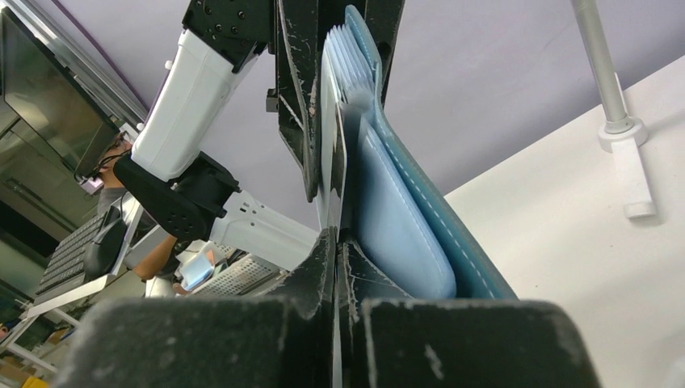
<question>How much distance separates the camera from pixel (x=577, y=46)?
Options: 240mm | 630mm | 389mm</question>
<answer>630mm</answer>
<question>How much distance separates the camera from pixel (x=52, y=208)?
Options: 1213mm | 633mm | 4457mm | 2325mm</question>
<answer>4457mm</answer>
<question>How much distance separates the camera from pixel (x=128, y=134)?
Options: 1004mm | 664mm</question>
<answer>664mm</answer>
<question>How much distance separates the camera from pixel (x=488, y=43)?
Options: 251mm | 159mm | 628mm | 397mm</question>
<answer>628mm</answer>
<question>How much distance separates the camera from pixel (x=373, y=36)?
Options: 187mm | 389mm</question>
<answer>187mm</answer>
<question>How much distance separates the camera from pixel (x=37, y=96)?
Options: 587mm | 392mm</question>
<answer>587mm</answer>
